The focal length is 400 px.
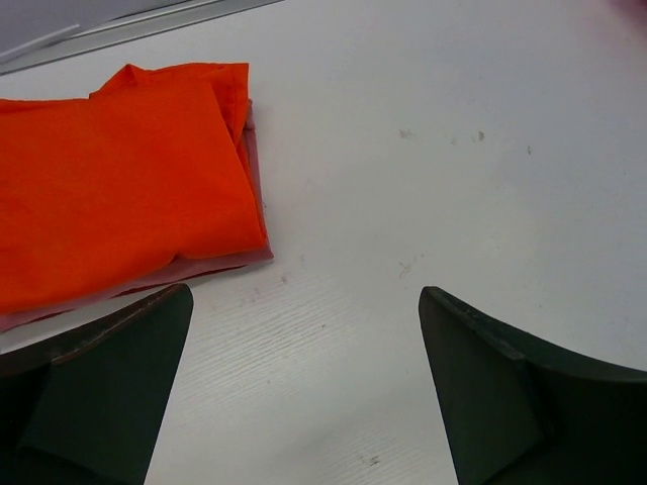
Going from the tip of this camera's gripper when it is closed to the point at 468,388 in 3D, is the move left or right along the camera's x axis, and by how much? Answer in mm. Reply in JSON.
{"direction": "right", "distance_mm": 44}

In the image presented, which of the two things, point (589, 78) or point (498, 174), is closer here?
point (498, 174)

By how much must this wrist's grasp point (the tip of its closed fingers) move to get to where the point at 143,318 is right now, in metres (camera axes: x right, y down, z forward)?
(-0.044, 0.003, -0.039)

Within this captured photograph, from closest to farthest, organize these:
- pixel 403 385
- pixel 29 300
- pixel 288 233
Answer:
pixel 29 300 → pixel 403 385 → pixel 288 233

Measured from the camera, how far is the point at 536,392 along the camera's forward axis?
0.07 m

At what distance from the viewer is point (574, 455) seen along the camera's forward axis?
2.48 inches

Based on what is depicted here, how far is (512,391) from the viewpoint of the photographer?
79 millimetres

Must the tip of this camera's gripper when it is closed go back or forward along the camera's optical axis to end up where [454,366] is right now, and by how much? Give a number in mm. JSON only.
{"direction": "back", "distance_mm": 37}

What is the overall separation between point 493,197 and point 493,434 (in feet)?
1.35

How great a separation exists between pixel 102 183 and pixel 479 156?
40.7 centimetres

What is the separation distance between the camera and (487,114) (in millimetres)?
492

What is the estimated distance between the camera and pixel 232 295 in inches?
15.92

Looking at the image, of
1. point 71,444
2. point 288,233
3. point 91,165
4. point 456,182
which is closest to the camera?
point 71,444

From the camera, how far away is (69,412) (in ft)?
0.26

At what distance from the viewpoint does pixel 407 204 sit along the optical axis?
445 millimetres

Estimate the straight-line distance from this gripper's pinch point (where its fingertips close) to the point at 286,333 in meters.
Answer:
0.26

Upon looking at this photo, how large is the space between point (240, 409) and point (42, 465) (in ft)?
1.04

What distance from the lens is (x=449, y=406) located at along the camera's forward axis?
4.61 inches

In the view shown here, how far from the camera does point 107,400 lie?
0.304 feet

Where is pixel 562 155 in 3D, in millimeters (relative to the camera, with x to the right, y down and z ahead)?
(297, -115, 478)

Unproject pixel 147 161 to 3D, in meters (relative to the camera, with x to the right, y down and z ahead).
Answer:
(-0.152, -0.078, 0.348)

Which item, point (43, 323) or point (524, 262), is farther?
point (524, 262)

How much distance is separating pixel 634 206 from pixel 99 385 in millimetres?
565

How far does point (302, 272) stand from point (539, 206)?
28.3 centimetres

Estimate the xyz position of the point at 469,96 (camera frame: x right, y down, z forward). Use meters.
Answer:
(0.191, -0.194, 0.500)

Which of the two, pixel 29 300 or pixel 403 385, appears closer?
pixel 29 300

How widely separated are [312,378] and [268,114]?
1.008ft
